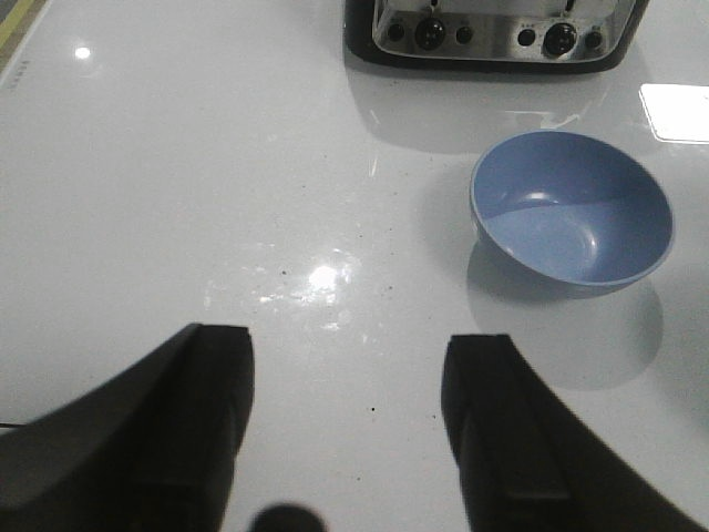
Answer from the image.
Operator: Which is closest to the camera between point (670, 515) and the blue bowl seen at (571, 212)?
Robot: point (670, 515)
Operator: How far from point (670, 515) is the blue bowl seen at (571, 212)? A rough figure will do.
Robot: 15 inches
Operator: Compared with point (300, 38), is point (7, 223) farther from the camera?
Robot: no
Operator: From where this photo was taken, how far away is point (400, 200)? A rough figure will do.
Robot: 17 inches
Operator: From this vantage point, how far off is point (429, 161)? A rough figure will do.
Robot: 18 inches
